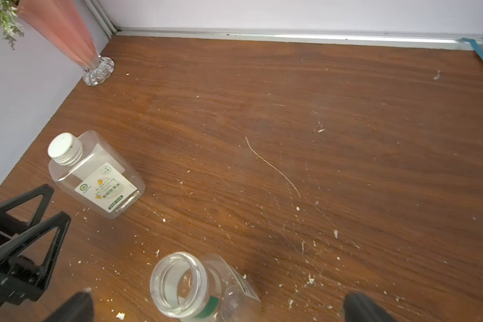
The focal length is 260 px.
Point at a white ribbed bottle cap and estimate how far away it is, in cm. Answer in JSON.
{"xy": [66, 147], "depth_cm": 36.0}
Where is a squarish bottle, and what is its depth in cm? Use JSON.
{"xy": [90, 172], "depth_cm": 38.7}
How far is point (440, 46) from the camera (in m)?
0.457
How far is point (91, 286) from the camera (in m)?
0.420
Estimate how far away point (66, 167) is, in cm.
36.8
